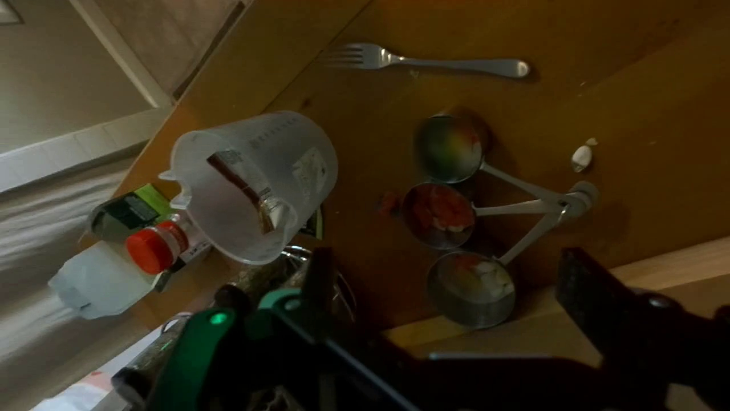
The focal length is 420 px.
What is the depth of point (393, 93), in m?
0.39
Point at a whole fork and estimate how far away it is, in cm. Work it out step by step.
Position in the image: (455, 65)
Opposite edges: (325, 53), (529, 67)
Size in the image = sqrt((529 - 325)^2 + (67 - 53)^2) = 204 px
Actual size: about 18.6 cm
Depth = focal length * actual size / size in the image = 420 * 18.6 / 204 = 38.3 cm
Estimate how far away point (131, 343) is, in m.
1.24
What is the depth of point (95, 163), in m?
1.42
